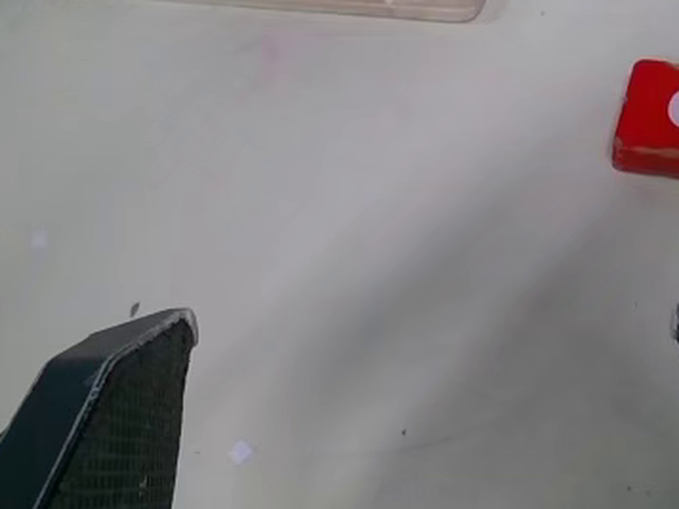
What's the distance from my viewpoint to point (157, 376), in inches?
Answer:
About 3.5 inches
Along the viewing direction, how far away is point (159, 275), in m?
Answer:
About 0.209 metres
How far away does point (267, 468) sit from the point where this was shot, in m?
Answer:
About 0.174 metres
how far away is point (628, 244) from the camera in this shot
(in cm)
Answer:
About 17.8 centimetres
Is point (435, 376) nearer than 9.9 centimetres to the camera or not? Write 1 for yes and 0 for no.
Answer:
0
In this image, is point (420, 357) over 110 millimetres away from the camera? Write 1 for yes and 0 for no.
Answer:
1
